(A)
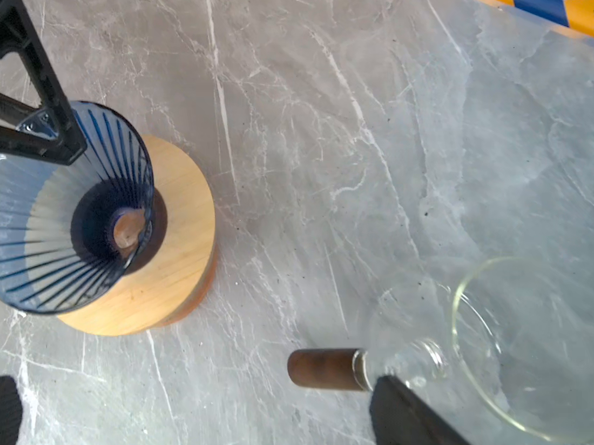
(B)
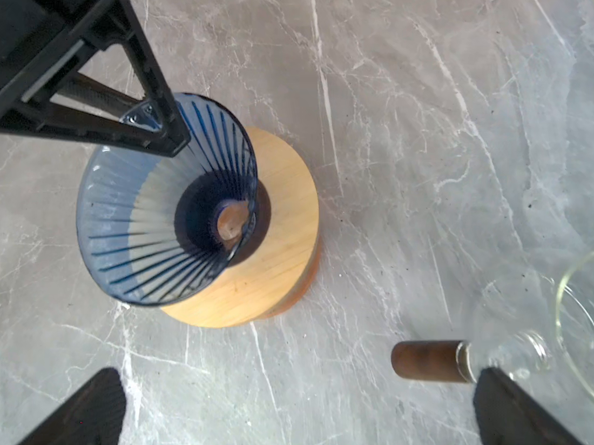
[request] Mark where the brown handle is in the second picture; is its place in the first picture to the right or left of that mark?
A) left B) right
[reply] A
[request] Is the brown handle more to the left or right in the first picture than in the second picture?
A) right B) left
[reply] B
